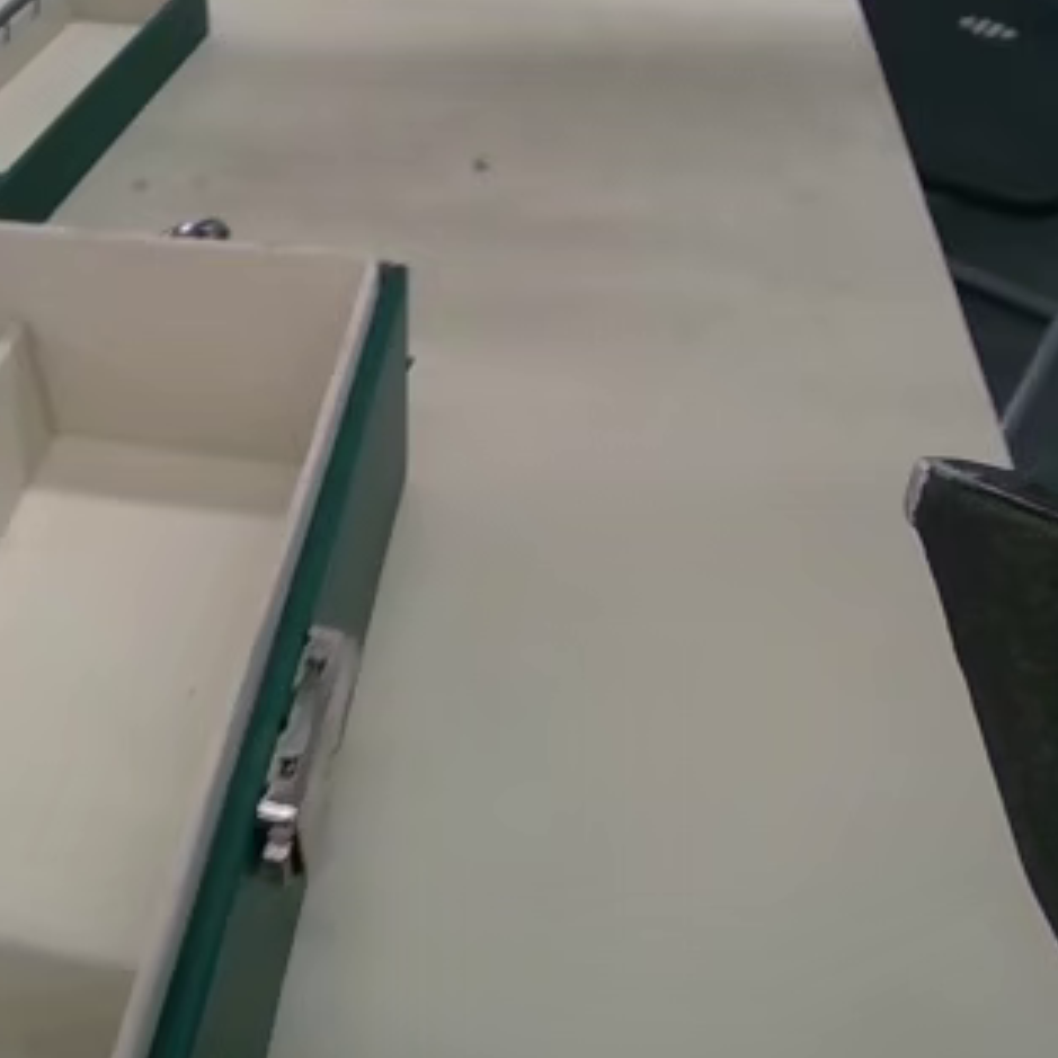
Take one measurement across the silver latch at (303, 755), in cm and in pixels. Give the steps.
Actual size ≈ 3.5 cm
Opposite edges: (274, 877), (334, 631)
Size in pixels = √((334 − 274)² + (877 − 631)²) = 253 px
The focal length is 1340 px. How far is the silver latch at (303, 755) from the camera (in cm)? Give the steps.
Distance = focal length × actual size ÷ size in pixels = 1340 × 3.5 ÷ 253 = 18.5 cm
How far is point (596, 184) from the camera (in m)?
0.389
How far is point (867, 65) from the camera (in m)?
0.438
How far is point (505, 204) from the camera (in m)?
0.383
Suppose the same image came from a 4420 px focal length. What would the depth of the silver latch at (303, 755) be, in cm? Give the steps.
Distance = focal length × actual size ÷ size in pixels = 4420 × 3.5 ÷ 253 = 61.1 cm
